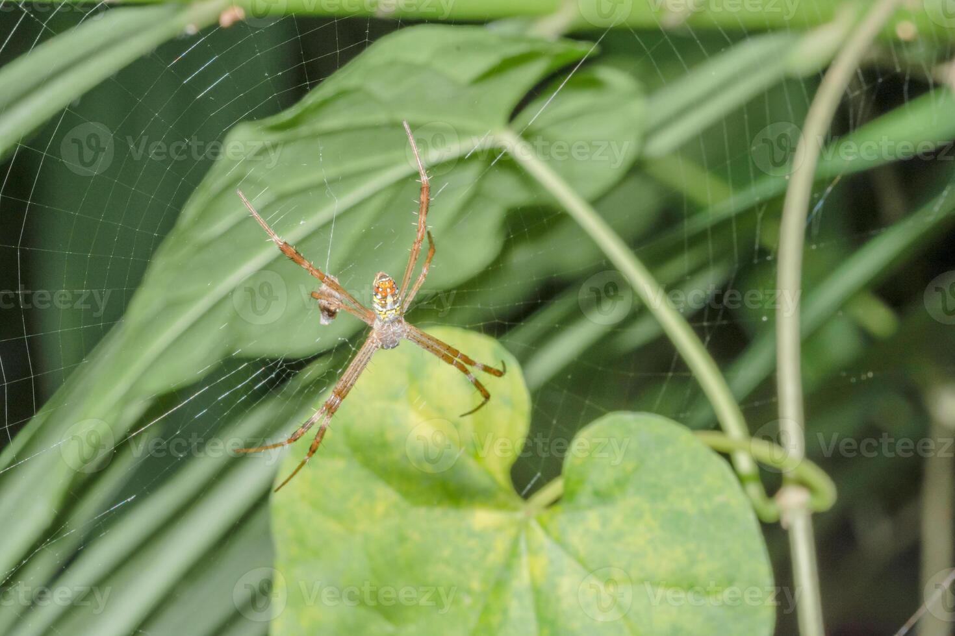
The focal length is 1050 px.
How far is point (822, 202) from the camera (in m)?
0.14
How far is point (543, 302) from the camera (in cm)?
13.2
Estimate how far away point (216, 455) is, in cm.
11.7
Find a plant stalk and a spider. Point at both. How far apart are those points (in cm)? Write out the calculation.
Plant stalk: pixel (655, 307), depth ≈ 10.5 cm
Spider: pixel (374, 318), depth ≈ 12.3 cm
Gap across the image ≈ 3.0 cm
Depth gap = 12.3 − 10.5 = 1.8 cm
Straight-line distance = √(gap across the image² + depth gap²) = √(3.0² + 1.8²) = 3.5 cm
